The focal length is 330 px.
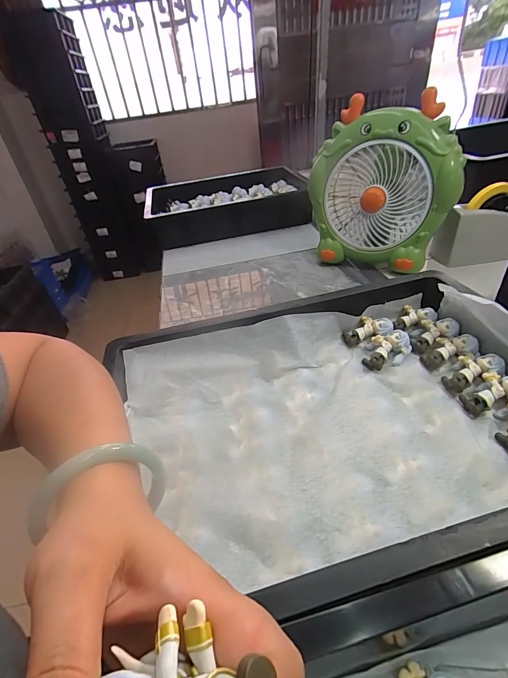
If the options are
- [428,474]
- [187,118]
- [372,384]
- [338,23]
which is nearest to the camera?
[428,474]

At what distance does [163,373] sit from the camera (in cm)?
38.9

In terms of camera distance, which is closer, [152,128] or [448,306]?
[448,306]

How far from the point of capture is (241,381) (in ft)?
1.34

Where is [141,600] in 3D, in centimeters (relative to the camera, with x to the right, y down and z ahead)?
(-3.6, 8.3, 10.6)

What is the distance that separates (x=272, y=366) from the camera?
415 millimetres

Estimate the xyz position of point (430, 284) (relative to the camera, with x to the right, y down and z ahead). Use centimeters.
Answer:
(23.1, -7.1, 43.7)

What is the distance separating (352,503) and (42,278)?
2.16m

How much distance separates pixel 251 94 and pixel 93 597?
112.48 inches

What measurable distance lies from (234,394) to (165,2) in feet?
8.04

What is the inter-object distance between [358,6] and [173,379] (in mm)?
2308

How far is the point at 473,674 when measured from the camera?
213 mm

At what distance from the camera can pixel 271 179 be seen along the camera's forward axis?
1016 millimetres

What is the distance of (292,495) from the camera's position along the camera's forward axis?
284 mm

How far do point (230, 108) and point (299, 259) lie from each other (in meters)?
1.97

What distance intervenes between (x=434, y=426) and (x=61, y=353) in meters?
0.35

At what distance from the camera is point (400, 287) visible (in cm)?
43.8

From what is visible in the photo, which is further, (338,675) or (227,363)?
(227,363)

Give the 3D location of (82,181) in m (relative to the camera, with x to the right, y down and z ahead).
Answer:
(-1.087, -1.000, 2.114)

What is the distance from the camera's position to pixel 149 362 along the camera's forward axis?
1.307ft

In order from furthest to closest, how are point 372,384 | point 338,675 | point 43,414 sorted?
point 372,384
point 43,414
point 338,675

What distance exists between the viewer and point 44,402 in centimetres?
26.4
